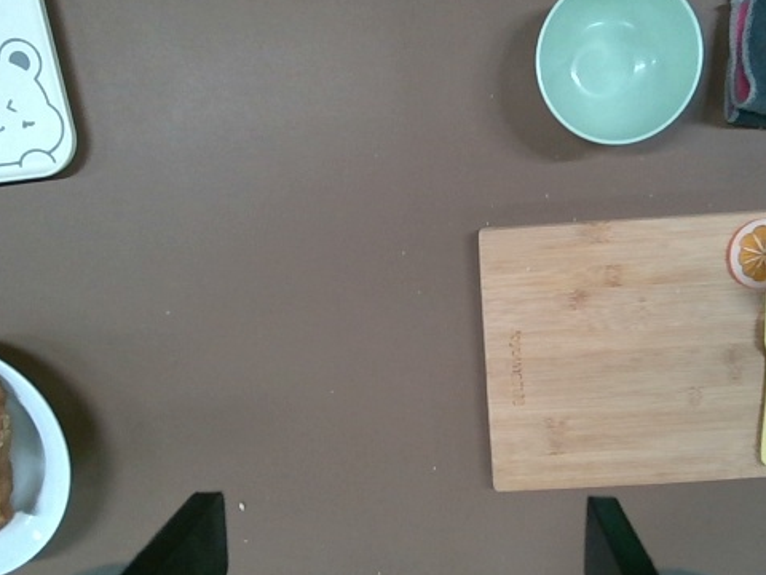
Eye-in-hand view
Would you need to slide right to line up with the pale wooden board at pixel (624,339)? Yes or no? Yes.
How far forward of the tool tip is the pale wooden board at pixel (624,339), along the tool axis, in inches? 14.0
